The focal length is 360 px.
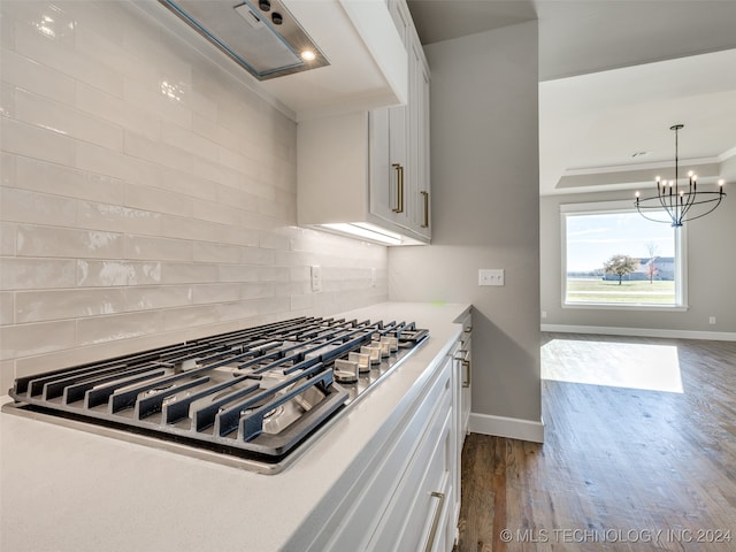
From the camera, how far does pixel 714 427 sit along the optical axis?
2.50 meters

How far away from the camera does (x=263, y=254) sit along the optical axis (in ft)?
4.44

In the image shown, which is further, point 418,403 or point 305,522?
point 418,403

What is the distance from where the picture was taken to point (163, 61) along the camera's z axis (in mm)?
968

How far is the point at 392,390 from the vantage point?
26.8 inches

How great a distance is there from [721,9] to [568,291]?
5.08 meters

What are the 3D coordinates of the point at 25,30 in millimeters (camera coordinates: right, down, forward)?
(-668, -479, 703)

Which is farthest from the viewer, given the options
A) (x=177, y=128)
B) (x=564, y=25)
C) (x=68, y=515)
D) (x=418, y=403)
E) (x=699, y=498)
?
(x=564, y=25)

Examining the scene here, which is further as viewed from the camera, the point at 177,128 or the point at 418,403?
the point at 177,128

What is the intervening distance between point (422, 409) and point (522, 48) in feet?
8.15

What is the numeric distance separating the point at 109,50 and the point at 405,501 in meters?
1.19

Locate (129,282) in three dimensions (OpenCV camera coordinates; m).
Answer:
(-0.58, 0.02, 0.87)

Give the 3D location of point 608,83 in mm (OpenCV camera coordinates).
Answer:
(2003, -1602, 2994)

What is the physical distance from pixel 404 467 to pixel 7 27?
1.12m

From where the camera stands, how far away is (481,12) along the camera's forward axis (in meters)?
2.20

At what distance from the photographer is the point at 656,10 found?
7.00 feet

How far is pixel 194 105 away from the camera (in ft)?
3.49

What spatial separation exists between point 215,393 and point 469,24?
2.67m

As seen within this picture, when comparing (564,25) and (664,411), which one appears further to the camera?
(664,411)

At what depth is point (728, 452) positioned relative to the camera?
215 cm

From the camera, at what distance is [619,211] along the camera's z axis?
20.2 ft

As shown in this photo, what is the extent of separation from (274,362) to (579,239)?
7111 mm

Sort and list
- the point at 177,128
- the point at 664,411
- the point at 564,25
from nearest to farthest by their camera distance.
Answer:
the point at 177,128
the point at 564,25
the point at 664,411
